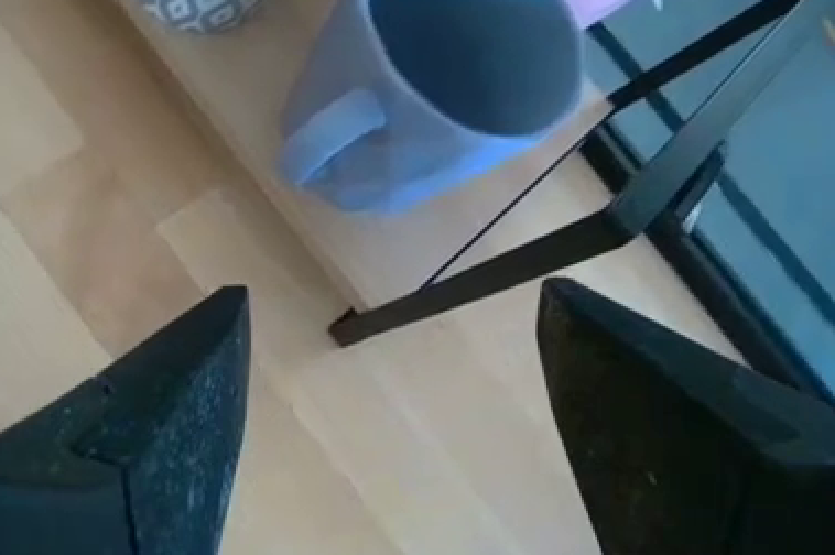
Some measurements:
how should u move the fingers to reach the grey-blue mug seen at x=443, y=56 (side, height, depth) The fingertips will meet the grey-blue mug seen at x=443, y=56 after a gripper-frame move of 3.4 cm to the right, 1.0 cm up and 19.4 cm forward.
